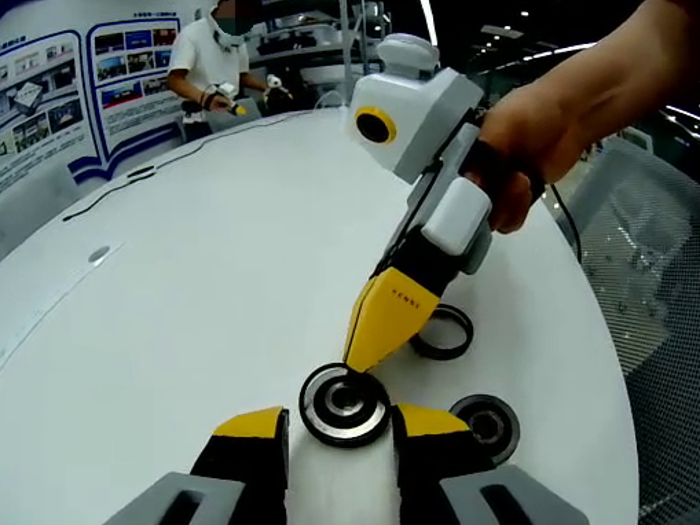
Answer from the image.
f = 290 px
the wheel at x=344, y=404 observed depth:
13.0cm
the spot at pixel x=195, y=43 depth value:
97.1cm
the person at x=213, y=62 distance from lens:
109.1cm
the spot at pixel x=281, y=349 observed depth:
18.2cm
farther one between the spot at pixel x=546, y=477 and the spot at pixel x=219, y=378:
the spot at pixel x=219, y=378
the spot at pixel x=369, y=417 camera distance:
12.4cm
the spot at pixel x=286, y=66 distance to camera:
250.5cm
